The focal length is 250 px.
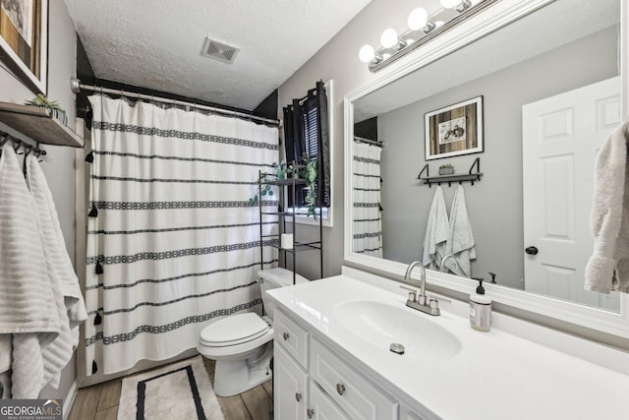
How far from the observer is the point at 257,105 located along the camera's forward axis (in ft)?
9.13

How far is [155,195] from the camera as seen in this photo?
1811 millimetres

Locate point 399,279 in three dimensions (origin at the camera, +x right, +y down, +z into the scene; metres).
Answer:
(0.43, 0.35, 1.27)

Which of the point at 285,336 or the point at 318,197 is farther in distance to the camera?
the point at 318,197

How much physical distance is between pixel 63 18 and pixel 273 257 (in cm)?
207

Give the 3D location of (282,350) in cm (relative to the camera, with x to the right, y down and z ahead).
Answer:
(-15, 65, 115)

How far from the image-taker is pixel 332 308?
1.08 meters

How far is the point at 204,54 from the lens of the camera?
1.86m

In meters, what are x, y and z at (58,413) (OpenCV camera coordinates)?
(-0.92, 0.73, 0.90)

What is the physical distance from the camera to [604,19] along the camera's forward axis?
707 millimetres

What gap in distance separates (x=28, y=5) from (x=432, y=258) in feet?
6.35

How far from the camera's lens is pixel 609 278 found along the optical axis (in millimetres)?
522

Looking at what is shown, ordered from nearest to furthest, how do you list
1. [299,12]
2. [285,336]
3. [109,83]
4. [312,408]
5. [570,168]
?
[570,168] < [312,408] < [285,336] < [299,12] < [109,83]

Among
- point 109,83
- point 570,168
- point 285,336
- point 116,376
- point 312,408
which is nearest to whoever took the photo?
point 570,168

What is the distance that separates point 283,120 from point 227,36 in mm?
740

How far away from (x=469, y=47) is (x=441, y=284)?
980mm

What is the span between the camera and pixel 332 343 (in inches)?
31.9

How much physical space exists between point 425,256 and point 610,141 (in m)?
0.75

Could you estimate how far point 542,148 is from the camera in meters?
0.82

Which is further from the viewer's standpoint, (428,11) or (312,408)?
(428,11)

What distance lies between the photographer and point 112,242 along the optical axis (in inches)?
65.6

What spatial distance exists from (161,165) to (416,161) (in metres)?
1.74

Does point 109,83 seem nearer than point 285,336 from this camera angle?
No
